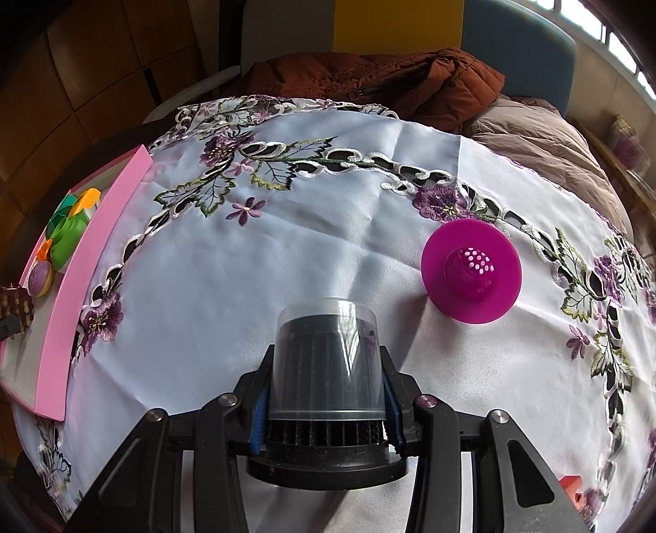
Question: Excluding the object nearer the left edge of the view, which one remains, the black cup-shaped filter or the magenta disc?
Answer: The magenta disc

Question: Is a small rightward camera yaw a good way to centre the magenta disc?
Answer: Yes

